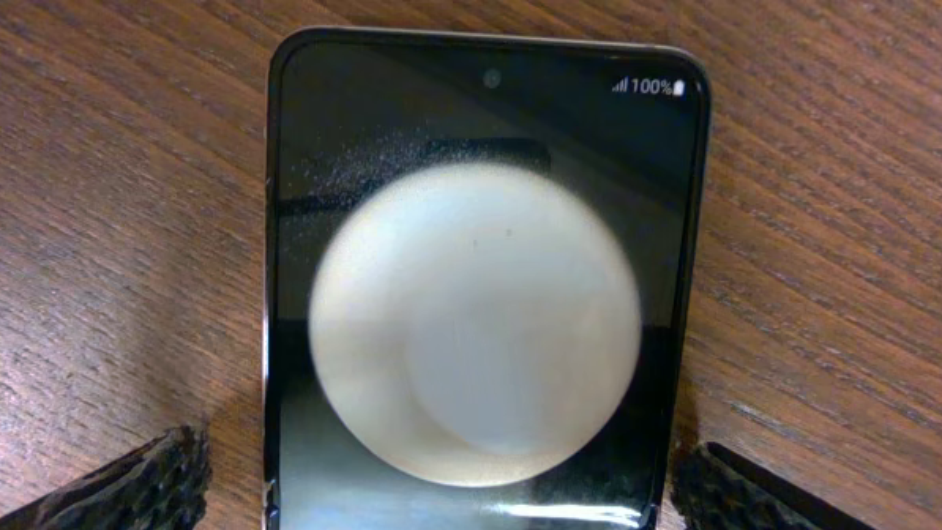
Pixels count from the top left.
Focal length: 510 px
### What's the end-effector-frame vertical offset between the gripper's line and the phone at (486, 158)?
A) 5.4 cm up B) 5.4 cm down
A) 5.4 cm up

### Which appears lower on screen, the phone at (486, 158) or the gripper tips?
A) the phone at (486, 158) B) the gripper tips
B) the gripper tips

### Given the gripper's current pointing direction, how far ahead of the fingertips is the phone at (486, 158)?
1.5 cm

